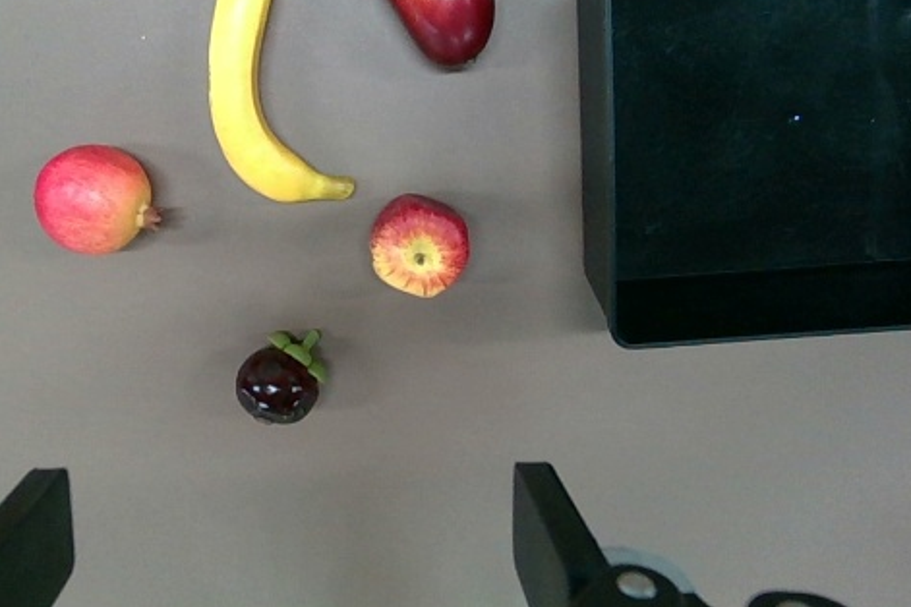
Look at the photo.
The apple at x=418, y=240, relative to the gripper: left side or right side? right
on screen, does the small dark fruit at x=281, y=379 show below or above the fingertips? above
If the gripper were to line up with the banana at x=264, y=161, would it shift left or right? left
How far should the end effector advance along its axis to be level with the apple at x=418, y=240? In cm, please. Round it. 34 cm
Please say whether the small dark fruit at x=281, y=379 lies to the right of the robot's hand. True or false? false
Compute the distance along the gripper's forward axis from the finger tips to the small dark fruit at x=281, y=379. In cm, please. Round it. 36 cm
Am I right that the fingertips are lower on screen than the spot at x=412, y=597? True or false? false
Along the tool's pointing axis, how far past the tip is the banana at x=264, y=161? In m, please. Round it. 0.36 m
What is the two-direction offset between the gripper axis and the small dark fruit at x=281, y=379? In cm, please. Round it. 4 cm to the left, 10 cm down
